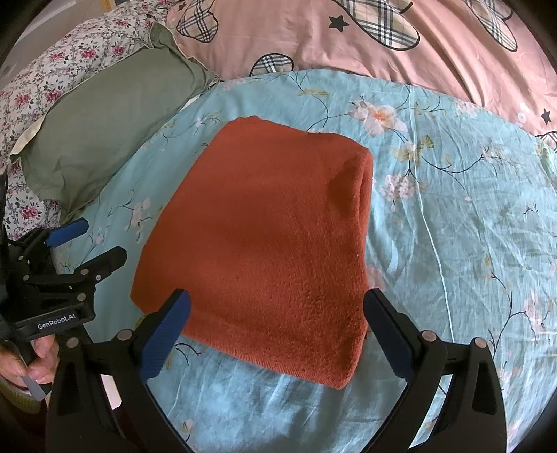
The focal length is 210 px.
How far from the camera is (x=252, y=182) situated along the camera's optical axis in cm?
24.3

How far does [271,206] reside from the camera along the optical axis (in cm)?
22.0

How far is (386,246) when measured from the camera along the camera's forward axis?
21.3 centimetres

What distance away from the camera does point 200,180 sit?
26.0cm

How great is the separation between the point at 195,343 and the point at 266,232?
0.134m

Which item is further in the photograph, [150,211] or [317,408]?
[150,211]

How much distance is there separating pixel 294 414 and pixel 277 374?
4.2 cm

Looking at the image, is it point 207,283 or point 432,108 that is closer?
point 207,283

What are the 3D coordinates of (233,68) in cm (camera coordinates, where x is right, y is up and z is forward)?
(-13.1, 49.2, 50.8)

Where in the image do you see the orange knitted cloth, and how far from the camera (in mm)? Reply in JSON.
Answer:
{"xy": [265, 237], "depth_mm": 201}

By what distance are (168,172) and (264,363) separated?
371 mm

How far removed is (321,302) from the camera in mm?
160

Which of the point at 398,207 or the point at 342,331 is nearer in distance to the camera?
the point at 342,331

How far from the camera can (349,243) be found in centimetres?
17.6

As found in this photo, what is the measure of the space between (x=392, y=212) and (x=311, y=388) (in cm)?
21.7

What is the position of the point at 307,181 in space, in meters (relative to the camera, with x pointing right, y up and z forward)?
(0.034, 0.055, 0.234)

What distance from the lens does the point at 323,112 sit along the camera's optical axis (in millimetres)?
356

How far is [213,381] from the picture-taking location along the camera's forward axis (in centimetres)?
15.9
